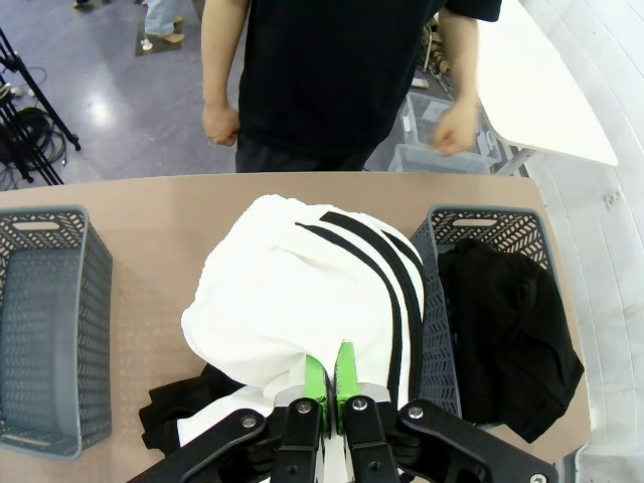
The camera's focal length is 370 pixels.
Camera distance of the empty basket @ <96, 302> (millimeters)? approx. 404 mm
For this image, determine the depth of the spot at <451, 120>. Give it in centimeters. approx. 59.0 cm
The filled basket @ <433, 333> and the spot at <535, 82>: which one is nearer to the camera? the filled basket @ <433, 333>
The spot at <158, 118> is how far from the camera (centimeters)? approx. 158.9 cm
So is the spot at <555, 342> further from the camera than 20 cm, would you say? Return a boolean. true
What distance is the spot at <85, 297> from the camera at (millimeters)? approx. 363 mm
